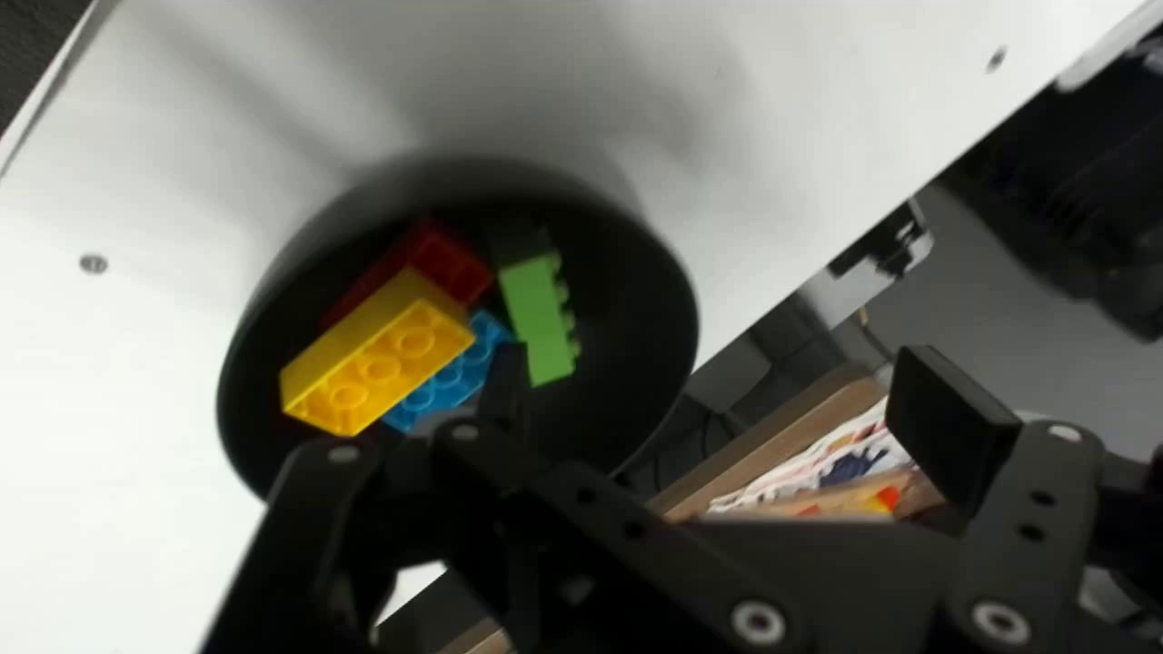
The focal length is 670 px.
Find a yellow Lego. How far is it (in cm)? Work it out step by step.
Pixel: (397, 339)
Edges: (299, 418), (450, 296)
Size in the image = √((450 - 299)² + (418 - 296)²) = 194 px
True size ≈ 6.7 cm
Distance from the camera = focal length · true size / size in the image = 670 · 6.7 / 194 = 23.1 cm
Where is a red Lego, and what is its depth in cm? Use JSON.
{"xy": [430, 251], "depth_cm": 23.7}
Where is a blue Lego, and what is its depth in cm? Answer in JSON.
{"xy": [450, 387], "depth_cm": 27.5}
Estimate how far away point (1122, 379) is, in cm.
105.7
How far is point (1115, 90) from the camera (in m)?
0.912
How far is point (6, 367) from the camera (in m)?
0.249
